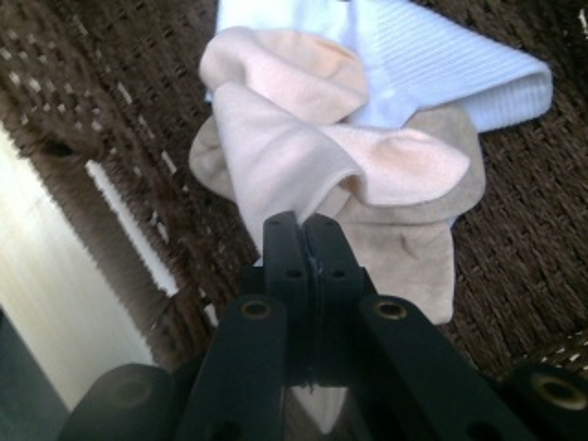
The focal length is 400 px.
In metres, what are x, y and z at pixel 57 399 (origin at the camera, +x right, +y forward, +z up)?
(-0.224, 0.358, -0.170)

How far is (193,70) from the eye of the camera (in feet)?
0.803

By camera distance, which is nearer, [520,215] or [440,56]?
[440,56]

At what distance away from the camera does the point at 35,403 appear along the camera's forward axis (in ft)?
1.175

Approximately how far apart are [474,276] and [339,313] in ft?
0.649

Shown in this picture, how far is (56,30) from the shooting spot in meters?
0.206

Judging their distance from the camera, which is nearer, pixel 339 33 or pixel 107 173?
pixel 107 173

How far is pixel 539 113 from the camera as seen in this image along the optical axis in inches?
9.12

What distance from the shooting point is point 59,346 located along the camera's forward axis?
272 millimetres

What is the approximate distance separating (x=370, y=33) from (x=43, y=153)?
177mm

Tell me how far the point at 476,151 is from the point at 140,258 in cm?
18.4

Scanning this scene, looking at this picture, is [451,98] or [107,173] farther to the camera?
[451,98]

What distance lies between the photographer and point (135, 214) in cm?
19.7

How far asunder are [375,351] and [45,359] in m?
0.295

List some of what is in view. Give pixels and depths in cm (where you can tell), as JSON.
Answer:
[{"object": "white ribbed cloth", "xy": [441, 70], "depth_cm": 21.8}, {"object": "peach cloth", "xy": [305, 157]}]

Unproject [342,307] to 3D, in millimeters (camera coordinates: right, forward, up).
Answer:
(10, 83, -18)

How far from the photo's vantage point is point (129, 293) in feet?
0.500

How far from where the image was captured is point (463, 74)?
216 millimetres
